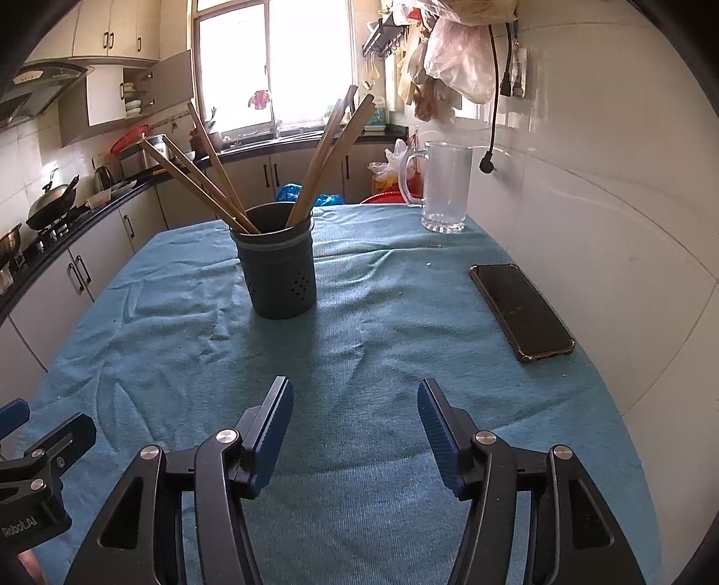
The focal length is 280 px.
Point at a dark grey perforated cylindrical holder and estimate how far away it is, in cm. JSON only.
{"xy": [275, 258], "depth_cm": 23.6}
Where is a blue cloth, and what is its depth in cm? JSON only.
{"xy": [170, 354], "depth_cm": 24.5}
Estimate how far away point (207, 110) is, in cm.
139.8
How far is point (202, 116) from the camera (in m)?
1.41
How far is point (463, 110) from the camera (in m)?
0.61
